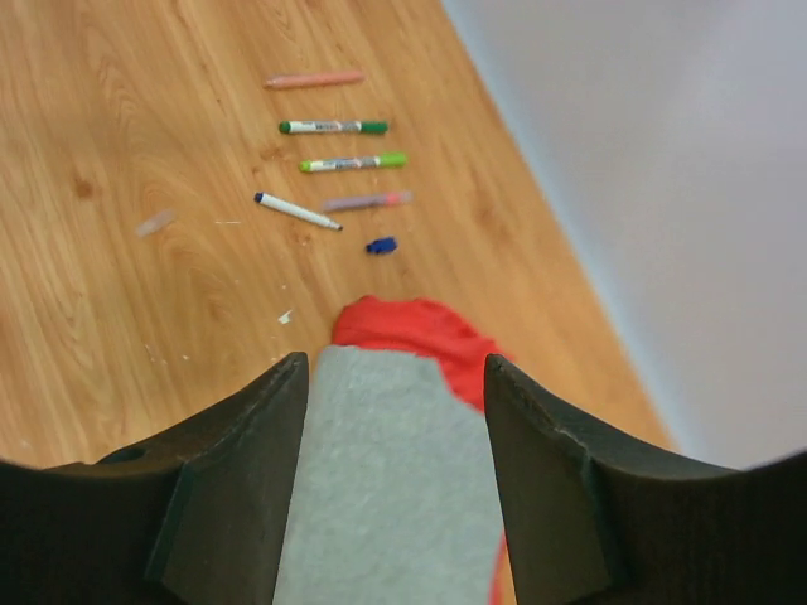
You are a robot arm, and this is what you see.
What is the projected distance from the fingertips to the blue cap located at [381, 245] along the approach direction in mm? No need to be exact.
Answer: 276 mm
How far apart are the jaw tips and the red-and-grey cloth located at [378, 492] in mm? No need to be exact.
Answer: 239 mm
